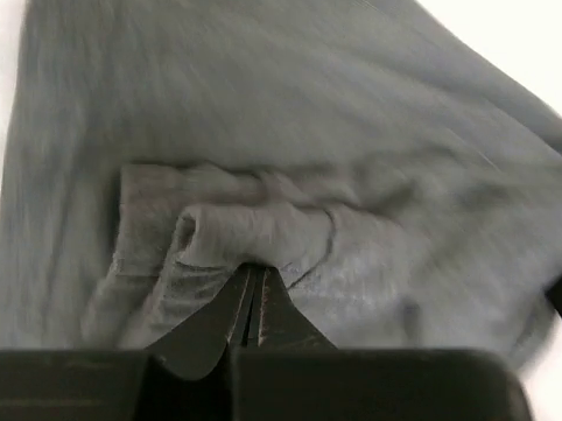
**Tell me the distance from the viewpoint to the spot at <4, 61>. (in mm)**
124 millimetres

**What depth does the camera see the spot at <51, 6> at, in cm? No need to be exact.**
12 centimetres

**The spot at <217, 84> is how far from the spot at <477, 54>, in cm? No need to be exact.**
9 centimetres

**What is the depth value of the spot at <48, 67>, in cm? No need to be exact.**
13 centimetres

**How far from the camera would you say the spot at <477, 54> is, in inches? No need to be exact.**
6 inches

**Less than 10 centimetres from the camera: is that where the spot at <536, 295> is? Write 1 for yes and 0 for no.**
0

